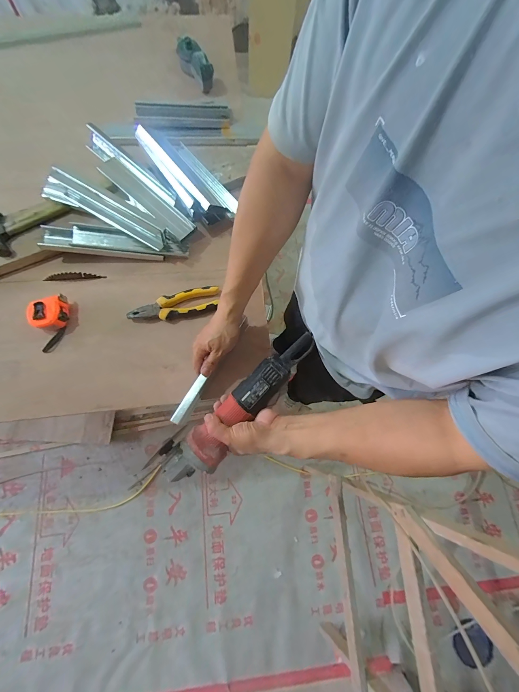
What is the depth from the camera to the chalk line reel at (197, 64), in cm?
74.0
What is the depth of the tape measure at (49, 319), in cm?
53.1
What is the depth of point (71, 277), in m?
0.571
